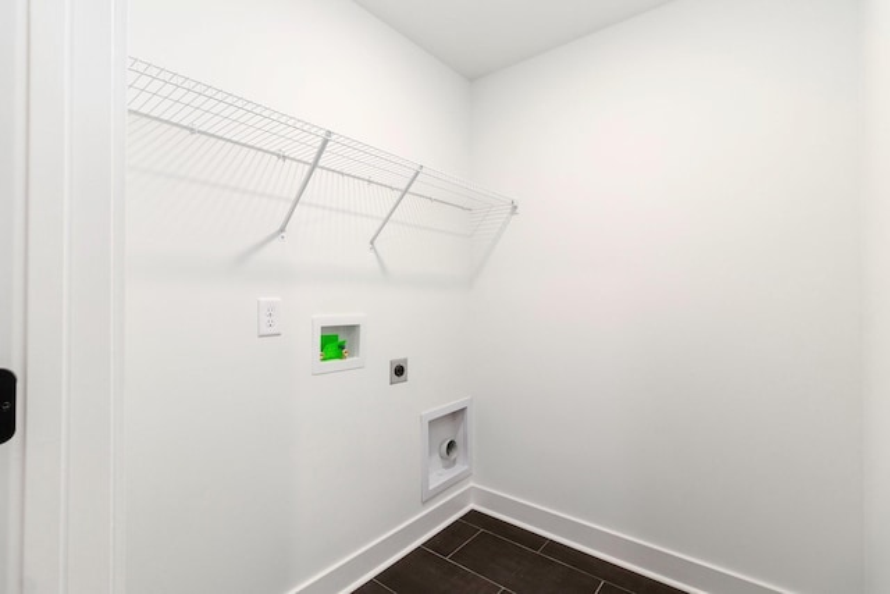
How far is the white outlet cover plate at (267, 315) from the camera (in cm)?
137.5
